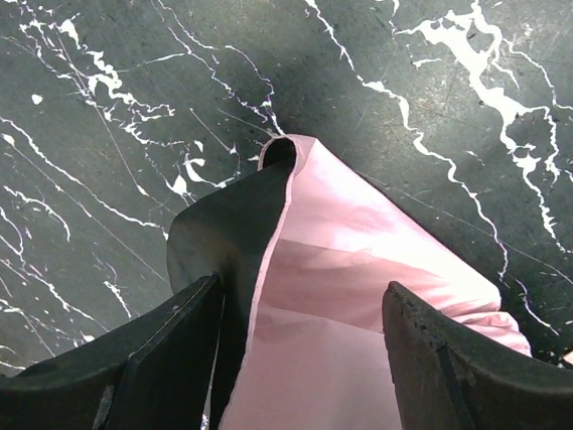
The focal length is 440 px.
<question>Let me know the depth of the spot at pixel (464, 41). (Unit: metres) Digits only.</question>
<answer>0.183</answer>
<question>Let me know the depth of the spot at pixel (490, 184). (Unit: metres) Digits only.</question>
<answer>0.212</answer>
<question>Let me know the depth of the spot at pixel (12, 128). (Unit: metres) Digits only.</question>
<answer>0.211</answer>
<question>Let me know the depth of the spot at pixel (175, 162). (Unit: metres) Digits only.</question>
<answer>0.215</answer>
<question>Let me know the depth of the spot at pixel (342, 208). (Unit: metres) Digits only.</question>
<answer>0.220</answer>
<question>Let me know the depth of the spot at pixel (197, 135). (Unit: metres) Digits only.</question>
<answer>0.208</answer>
